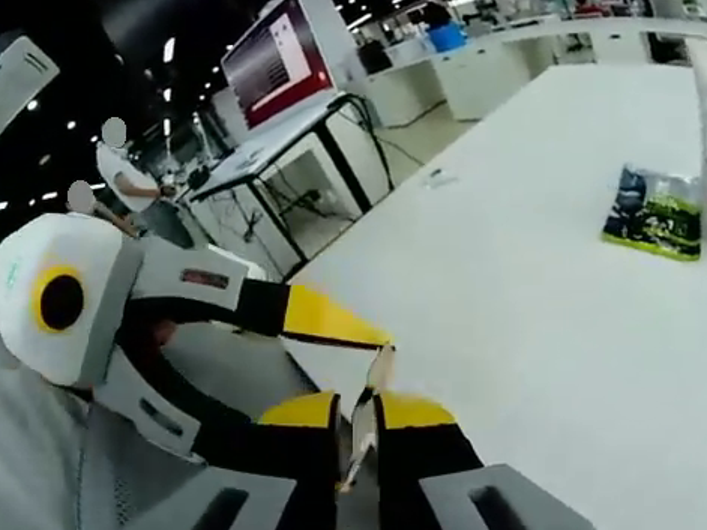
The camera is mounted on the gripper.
Input: what is distance of pixel x=370, y=63 to the camera
Use metres. Leave out the unit.
Output: 3.151
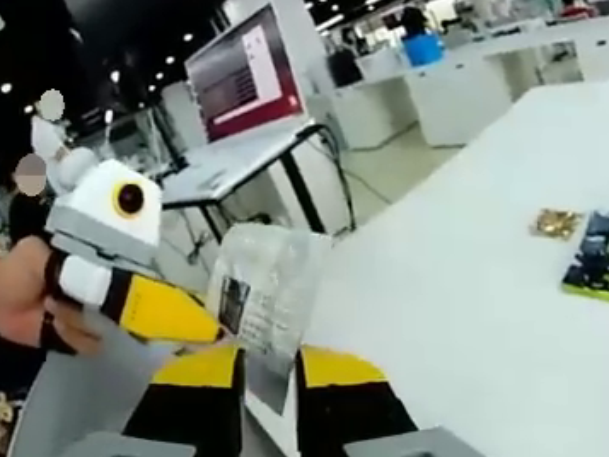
Input: what is distance of pixel x=539, y=369 to the camera
Use metres. Leave out the unit.
Output: 0.237
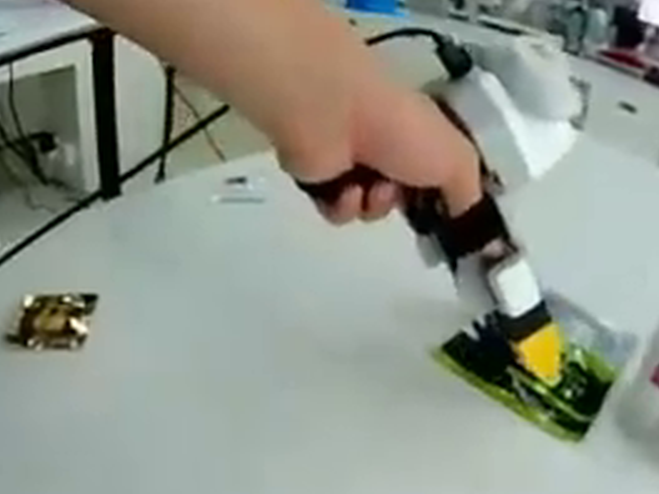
Input: what is distance of pixel x=355, y=445 to the camera
Use metres. Leave out the unit.
Output: 0.276
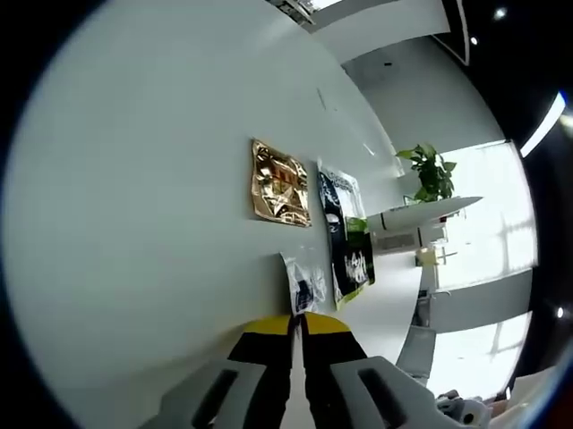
Input: what is distance of pixel x=353, y=299 to the camera
Use metres. Leave out the unit.
Output: 0.196
